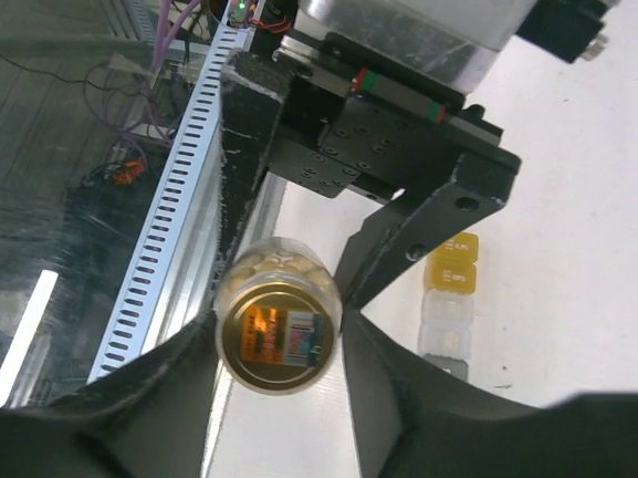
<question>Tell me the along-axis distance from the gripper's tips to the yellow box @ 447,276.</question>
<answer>6.2 inches</answer>
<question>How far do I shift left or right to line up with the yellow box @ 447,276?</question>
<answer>right: 5.7 inches</answer>
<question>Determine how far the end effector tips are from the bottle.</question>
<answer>0.6 inches</answer>
